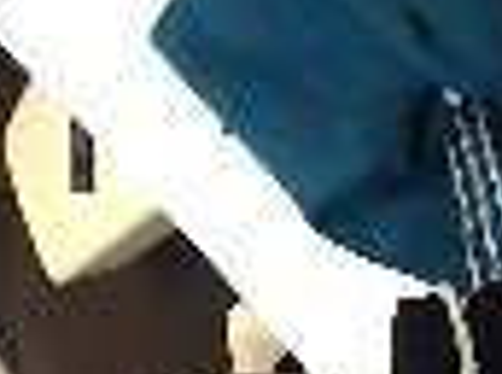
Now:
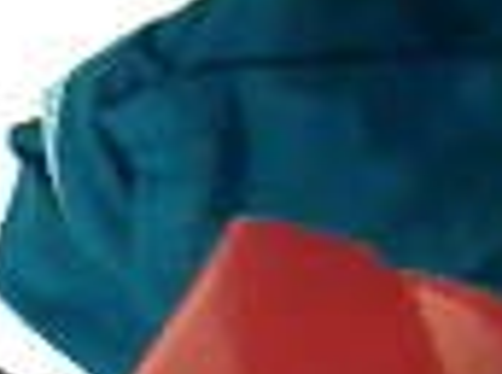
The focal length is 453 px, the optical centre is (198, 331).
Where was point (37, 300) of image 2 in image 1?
[222, 57]
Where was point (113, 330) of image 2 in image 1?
[311, 101]
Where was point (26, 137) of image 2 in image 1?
out of view
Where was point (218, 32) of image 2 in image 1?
out of view
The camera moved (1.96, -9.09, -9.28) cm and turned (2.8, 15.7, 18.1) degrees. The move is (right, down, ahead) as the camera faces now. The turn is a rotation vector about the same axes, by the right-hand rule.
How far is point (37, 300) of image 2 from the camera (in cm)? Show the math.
Same point in image 1: (222, 57)
Lens distortion: too large to triangulate
Depth ≈ 29.0 cm
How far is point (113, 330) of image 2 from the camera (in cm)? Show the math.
Same point in image 1: (311, 101)
Lens distortion: too large to triangulate
Depth ≈ 27.7 cm
